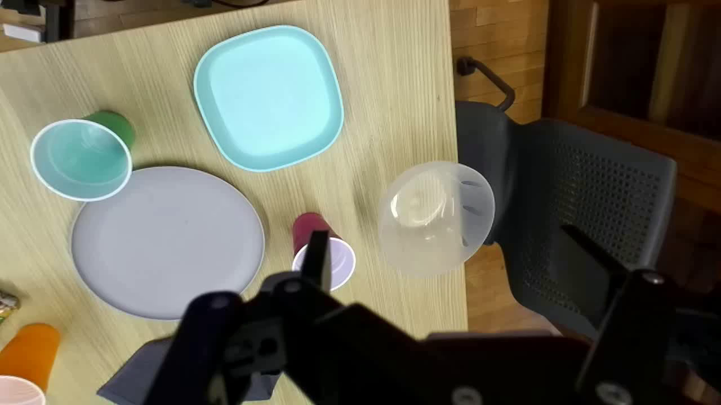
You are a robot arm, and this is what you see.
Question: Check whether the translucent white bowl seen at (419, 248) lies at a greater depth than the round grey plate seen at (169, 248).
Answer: yes

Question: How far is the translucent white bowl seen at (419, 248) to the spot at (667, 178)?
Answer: approx. 43.3 cm

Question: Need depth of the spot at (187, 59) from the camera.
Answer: approx. 53.9 cm

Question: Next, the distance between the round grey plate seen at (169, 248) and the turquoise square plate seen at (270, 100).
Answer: approx. 27.6 cm

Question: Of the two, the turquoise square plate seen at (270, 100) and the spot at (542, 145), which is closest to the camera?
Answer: the turquoise square plate seen at (270, 100)

